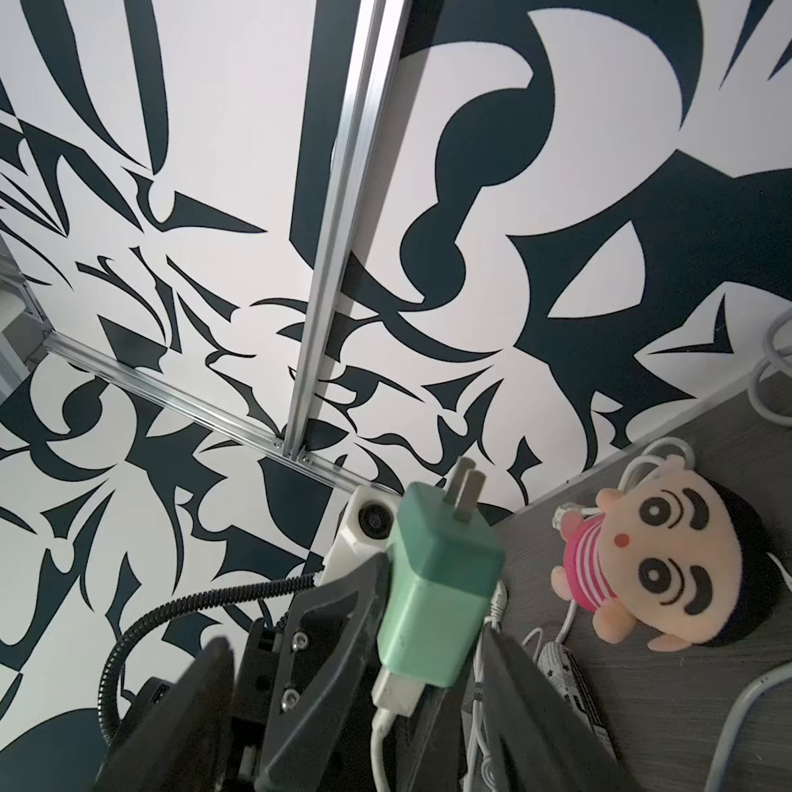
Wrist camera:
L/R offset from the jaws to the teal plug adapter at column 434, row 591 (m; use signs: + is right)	0.02
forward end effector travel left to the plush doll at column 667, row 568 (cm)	16
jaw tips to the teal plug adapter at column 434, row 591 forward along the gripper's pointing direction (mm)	26
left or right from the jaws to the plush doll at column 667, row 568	right
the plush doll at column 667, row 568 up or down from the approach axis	down
